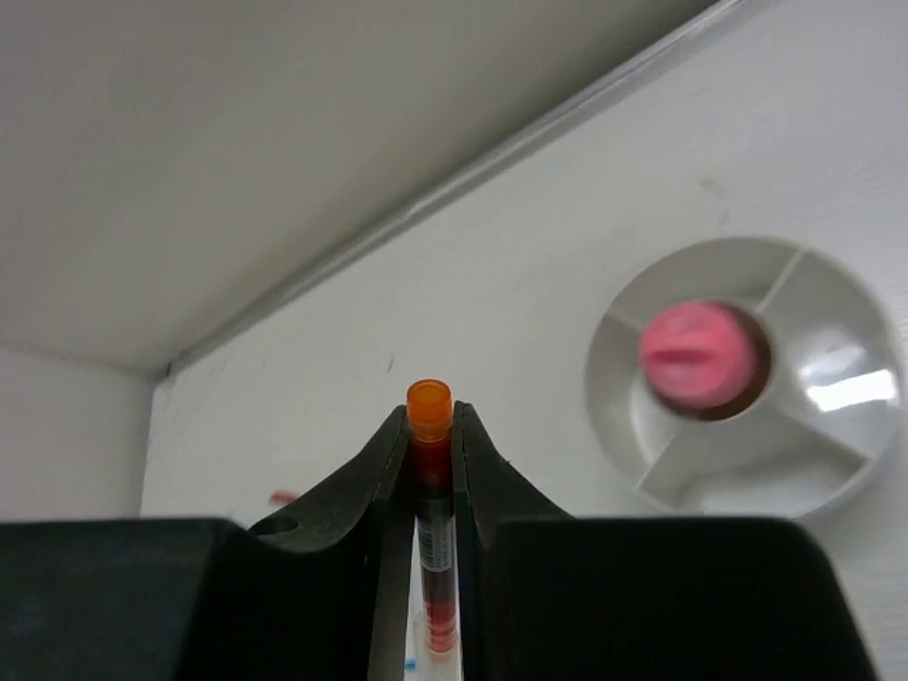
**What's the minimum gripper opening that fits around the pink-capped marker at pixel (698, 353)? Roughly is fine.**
Approx. 0.04 meters

